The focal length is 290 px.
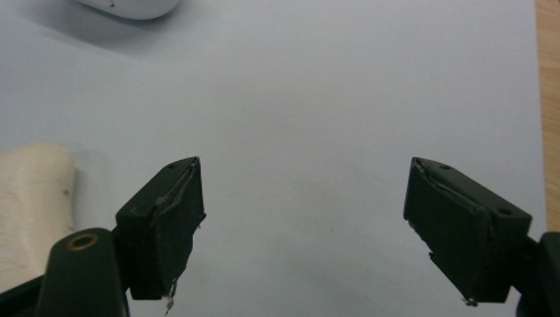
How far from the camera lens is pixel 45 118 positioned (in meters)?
0.19

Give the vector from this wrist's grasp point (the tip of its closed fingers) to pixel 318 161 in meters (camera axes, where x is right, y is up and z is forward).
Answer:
(0.016, 0.004, 0.069)

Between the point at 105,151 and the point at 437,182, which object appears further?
the point at 105,151

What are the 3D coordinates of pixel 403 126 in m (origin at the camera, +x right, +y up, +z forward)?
(0.086, 0.022, 0.198)

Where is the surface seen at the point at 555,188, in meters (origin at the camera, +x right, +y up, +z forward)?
(0.174, -0.019, 0.180)

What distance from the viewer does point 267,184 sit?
17.2cm

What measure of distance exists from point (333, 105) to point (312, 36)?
7.6 centimetres

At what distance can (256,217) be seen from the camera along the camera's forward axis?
6.38 inches

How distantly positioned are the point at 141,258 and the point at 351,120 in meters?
0.16

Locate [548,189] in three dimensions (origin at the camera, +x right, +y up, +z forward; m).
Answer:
(0.169, -0.020, 0.179)

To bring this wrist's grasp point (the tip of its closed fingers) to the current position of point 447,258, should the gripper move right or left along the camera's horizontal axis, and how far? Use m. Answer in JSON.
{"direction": "right", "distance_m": 0.036}

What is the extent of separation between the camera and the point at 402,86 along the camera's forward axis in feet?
0.71

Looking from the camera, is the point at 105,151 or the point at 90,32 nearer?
the point at 105,151

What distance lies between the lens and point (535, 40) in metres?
0.25

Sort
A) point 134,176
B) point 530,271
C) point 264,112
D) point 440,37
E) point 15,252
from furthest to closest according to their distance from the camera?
point 440,37 > point 264,112 > point 134,176 > point 15,252 > point 530,271

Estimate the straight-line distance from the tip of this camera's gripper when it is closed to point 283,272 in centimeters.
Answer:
6.4

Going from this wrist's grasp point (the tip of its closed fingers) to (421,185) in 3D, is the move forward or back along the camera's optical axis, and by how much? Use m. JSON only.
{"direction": "back", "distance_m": 0.026}

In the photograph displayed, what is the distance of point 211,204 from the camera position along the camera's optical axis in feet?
0.54

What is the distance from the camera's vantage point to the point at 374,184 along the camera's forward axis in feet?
0.58

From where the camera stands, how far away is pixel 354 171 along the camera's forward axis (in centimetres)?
18.0

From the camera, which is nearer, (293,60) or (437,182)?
(437,182)

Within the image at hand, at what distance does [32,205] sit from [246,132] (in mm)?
116

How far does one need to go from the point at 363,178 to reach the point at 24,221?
17.3cm

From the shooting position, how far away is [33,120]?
18.8 centimetres

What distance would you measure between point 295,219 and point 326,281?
0.04 m

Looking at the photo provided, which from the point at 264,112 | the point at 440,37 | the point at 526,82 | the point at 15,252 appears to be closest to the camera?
the point at 15,252

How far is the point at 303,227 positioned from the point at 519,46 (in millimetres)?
253
